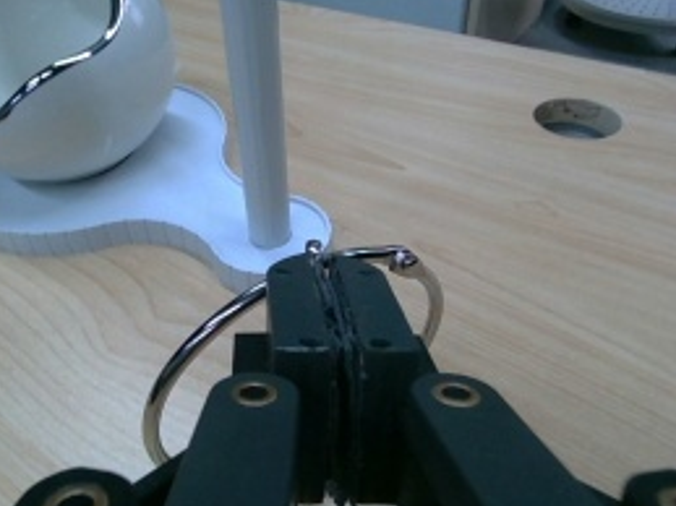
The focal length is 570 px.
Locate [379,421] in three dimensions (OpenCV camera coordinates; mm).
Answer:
(6, 24, 80)

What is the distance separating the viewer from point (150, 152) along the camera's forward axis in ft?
1.051

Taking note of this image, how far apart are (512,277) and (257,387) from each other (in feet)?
0.695

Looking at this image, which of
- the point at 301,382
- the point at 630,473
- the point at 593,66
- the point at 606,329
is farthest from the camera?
the point at 593,66

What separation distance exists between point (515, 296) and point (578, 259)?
0.040 meters

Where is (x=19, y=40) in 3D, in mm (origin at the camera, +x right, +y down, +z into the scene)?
(-189, -127, 319)

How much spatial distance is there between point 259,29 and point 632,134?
0.831 feet

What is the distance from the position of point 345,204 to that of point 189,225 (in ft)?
0.275

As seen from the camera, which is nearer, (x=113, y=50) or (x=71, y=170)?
(x=113, y=50)

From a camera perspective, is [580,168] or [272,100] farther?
[580,168]

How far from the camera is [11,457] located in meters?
0.195

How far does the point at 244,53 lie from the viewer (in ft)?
0.657

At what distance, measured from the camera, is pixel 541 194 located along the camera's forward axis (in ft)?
1.016

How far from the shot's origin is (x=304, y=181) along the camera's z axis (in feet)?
1.054

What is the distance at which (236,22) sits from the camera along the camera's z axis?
0.192 metres

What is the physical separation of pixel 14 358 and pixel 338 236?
15.9 cm

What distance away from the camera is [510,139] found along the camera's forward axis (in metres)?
0.350

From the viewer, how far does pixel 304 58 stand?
441 millimetres

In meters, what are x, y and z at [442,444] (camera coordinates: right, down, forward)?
(0.011, 0.021, 0.063)

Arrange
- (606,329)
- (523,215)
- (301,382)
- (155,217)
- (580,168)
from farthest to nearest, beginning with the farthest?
1. (580,168)
2. (523,215)
3. (155,217)
4. (606,329)
5. (301,382)

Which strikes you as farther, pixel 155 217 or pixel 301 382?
pixel 155 217

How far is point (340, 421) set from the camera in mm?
84

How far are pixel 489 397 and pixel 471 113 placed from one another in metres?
0.326
